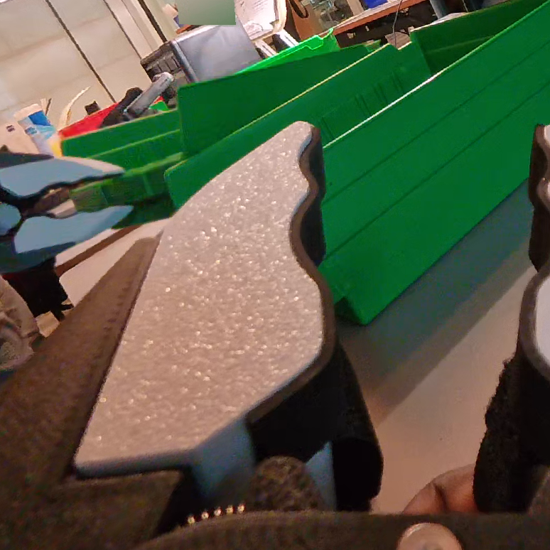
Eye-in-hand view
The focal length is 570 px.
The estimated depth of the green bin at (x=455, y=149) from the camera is 32.6 centimeters.
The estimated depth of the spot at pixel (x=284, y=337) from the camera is 8.0 centimeters.
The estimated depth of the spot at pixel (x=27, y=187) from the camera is 53.3 centimeters.
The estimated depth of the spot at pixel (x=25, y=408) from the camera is 8.0 centimeters.
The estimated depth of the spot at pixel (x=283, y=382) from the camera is 7.5 centimeters.
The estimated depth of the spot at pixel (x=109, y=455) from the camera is 7.3 centimeters.
